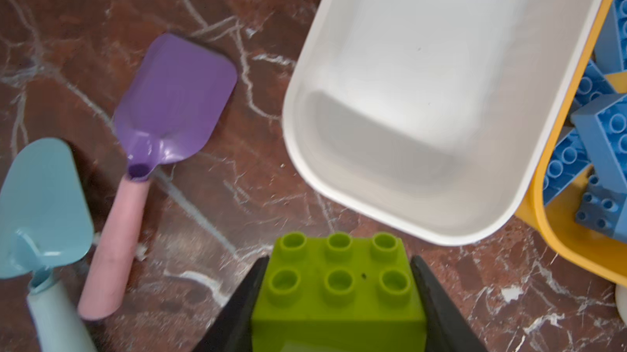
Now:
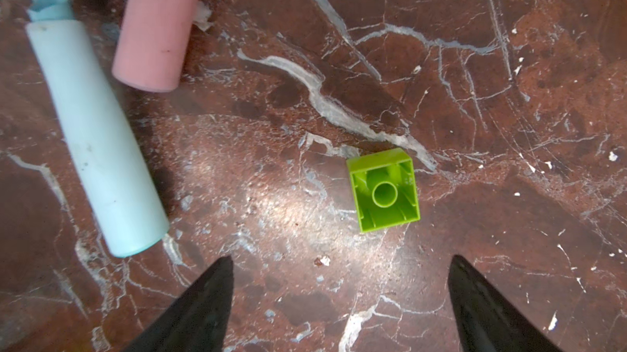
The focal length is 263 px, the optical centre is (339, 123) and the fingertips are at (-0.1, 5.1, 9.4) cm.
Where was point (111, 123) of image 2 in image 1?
[76, 342]
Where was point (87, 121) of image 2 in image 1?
[58, 347]
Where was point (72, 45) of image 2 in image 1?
[53, 301]
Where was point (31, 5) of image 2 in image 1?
[31, 280]
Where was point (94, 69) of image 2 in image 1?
[67, 312]
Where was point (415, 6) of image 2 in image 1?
[280, 232]
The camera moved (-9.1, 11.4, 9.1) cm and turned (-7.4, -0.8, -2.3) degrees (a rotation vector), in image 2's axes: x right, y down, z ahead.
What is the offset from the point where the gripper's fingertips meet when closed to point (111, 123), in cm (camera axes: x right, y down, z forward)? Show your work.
Same point in image 1: (76, 342)
Lens distortion: small, but non-square pixels can throw off triangulation
Estimated depth ~ 11.7 cm
Right of the camera = (x - centre x) * depth / focal length = (111 - 339) * 11.7 / 263 = -10.1 cm
Down from the camera = (y - centre y) * depth / focal length = (123 - 123) * 11.7 / 263 = 0.0 cm
From the fingertips = (right, down, depth) - fingertips = (-10.1, 0.0, 11.7) - (-0.1, 5.1, 9.4) = (-10.0, -5.1, 2.3) cm
If I closed now, would that point be between the fingertips? no
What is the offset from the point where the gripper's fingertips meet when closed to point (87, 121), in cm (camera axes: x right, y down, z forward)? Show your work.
Same point in image 1: (58, 347)
Lens distortion: small, but non-square pixels can throw off triangulation
Estimated depth ~ 11.2 cm
Right of the camera = (x - centre x) * depth / focal length = (87 - 339) * 11.2 / 263 = -10.7 cm
Down from the camera = (y - centre y) * depth / focal length = (121 - 123) * 11.2 / 263 = -0.1 cm
From the fingertips = (right, down, depth) - fingertips = (-10.7, -0.1, 11.2) - (-0.1, 5.1, 9.4) = (-10.6, -5.2, 1.8) cm
If I closed now, would that point be between the fingertips? no
